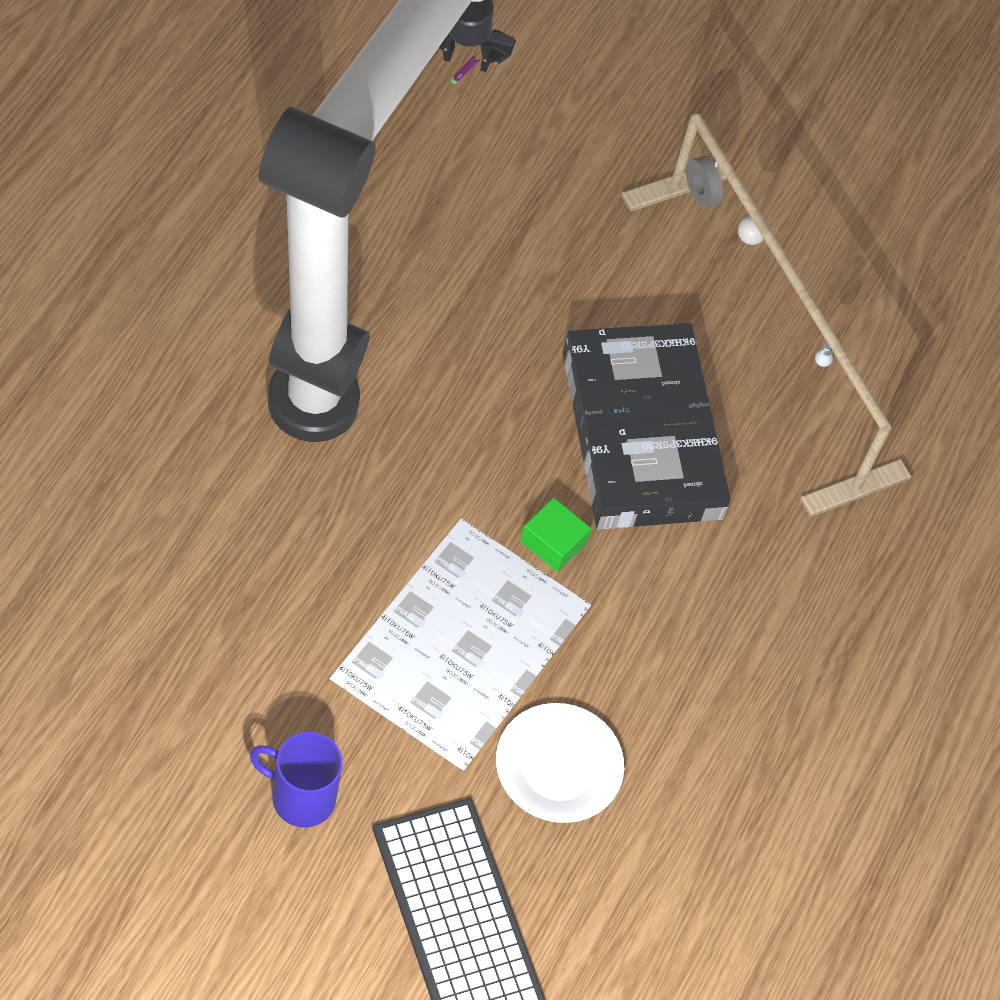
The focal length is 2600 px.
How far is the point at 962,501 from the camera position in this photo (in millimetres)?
3566

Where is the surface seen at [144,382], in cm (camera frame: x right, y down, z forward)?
(-47.8, -15.8, 349.8)

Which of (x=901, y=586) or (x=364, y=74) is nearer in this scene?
(x=364, y=74)

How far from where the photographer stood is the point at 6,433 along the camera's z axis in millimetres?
3434

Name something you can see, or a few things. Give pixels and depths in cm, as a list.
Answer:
- keyboard (456, 906): 317.6 cm
- ball (749, 232): 355.6 cm

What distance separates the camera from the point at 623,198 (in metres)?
3.739

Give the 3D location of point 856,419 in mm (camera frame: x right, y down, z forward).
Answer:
(495, -112, 3610)

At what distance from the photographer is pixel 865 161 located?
383.3cm

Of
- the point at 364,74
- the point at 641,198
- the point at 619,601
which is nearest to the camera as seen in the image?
the point at 364,74

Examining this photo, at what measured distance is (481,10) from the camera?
336.8cm

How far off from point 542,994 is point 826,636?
2.098 feet

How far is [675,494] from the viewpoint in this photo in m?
3.448

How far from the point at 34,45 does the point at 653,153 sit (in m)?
0.909

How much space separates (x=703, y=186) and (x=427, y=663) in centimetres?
81.5

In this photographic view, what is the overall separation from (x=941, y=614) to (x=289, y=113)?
1.165 metres

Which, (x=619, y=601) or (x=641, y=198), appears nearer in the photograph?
(x=619, y=601)

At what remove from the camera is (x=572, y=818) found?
127.81 inches

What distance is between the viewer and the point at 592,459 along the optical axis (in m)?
3.465
